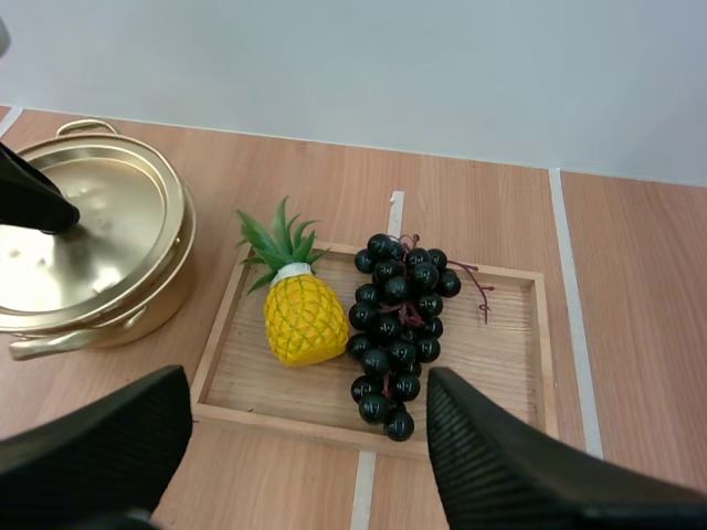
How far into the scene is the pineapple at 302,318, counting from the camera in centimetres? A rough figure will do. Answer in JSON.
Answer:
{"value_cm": 29}
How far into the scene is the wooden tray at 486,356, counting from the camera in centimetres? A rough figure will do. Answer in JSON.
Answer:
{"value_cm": 34}
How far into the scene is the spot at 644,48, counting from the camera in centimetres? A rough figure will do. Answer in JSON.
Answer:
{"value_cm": 34}
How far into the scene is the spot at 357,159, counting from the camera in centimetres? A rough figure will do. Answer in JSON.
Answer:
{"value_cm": 46}
